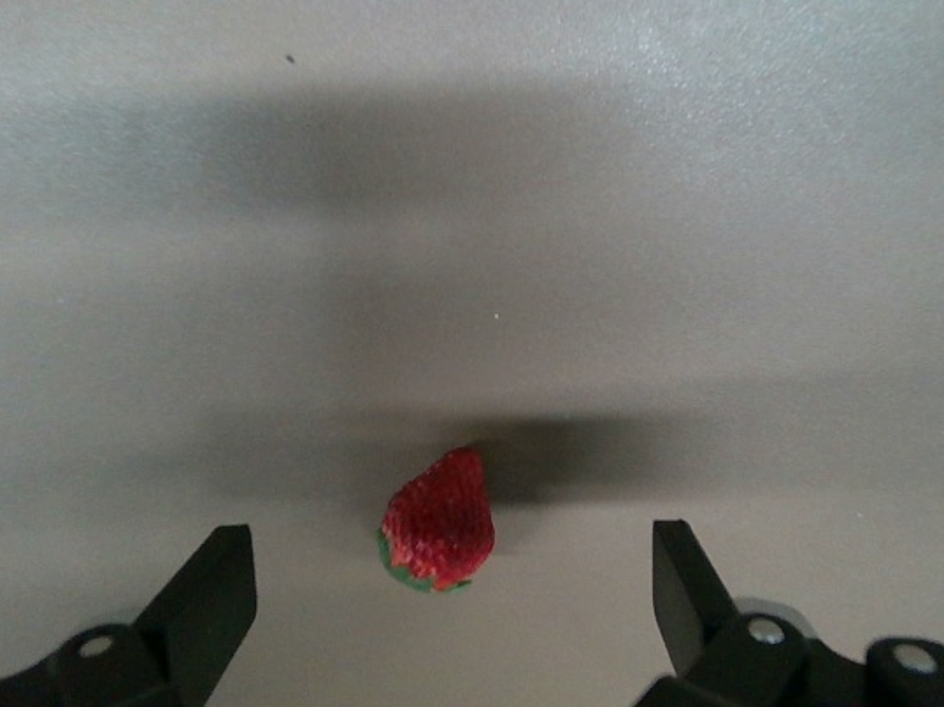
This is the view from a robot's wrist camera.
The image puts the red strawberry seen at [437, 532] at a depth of 17.6 centimeters.
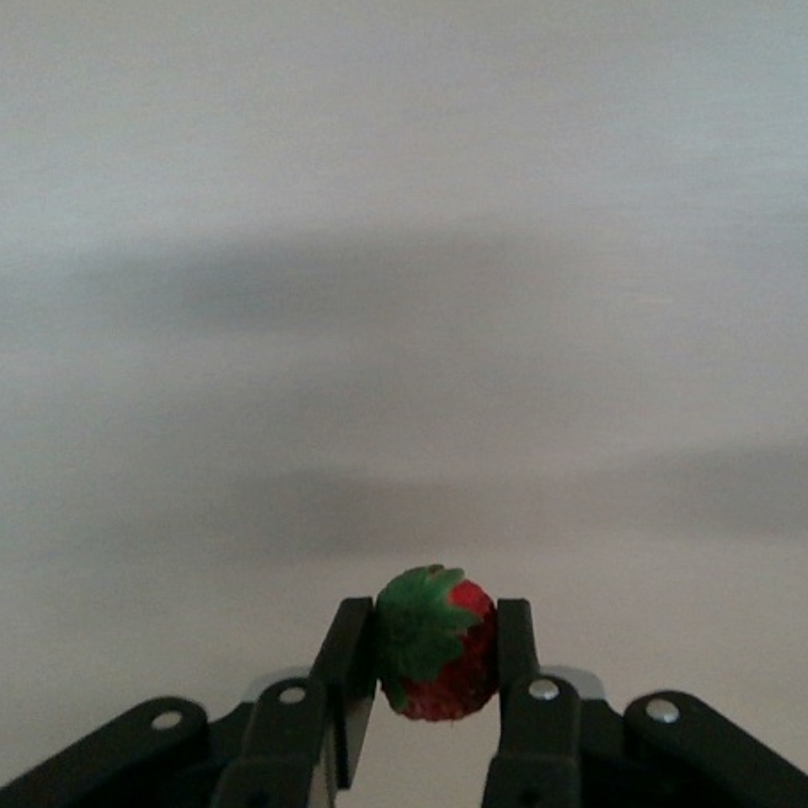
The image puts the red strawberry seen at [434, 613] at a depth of 14.3 centimeters.
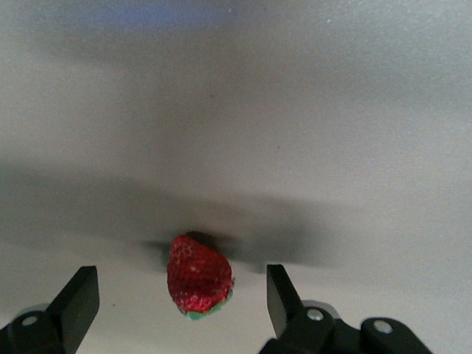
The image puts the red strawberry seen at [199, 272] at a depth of 14.7 centimeters.
